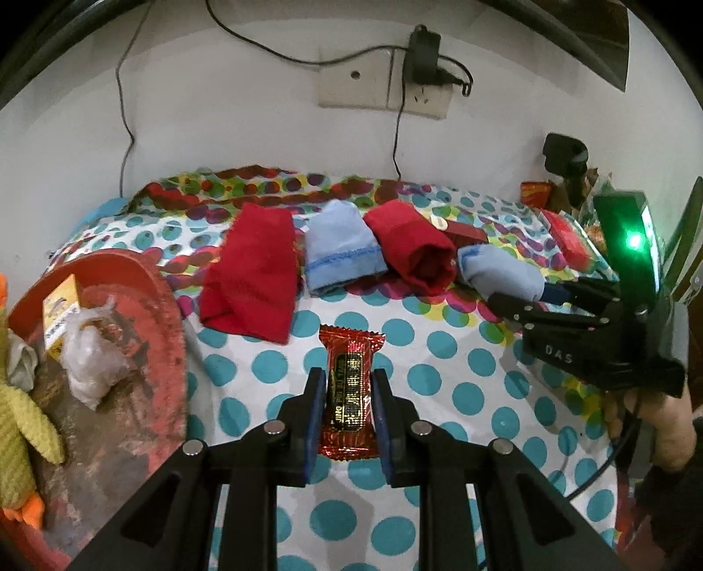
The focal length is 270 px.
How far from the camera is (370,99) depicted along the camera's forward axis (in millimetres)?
256

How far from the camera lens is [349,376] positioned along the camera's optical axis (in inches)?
4.20

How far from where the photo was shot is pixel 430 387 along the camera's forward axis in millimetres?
164

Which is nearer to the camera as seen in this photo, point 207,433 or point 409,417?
point 409,417

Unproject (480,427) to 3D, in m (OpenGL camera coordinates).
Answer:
(0.085, -0.080, -0.144)

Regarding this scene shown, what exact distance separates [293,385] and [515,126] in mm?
452

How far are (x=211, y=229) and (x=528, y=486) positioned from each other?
323mm

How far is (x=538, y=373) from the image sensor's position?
0.171m

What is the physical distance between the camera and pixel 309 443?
0.067 m

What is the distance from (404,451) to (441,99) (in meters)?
0.374

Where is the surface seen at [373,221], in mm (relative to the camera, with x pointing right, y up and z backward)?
(22, 68, -218)

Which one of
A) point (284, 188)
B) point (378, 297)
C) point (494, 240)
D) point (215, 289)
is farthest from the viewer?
point (284, 188)

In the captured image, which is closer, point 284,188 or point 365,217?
point 365,217

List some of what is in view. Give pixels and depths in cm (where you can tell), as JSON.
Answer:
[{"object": "rolled red sock", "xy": [412, 251], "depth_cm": 18.5}, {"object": "yellow plush duck", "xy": [22, 421]}, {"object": "crumpled plastic bag", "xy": [91, 356]}, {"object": "polka-dot cloth", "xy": [462, 395], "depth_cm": 16.0}, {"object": "red foil snack bar", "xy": [350, 386], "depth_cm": 10.4}, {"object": "small yellow box", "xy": [61, 315]}]

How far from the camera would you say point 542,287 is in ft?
0.596

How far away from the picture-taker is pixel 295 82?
231mm

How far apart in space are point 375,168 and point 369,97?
0.337 ft

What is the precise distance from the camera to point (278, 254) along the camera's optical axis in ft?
0.602
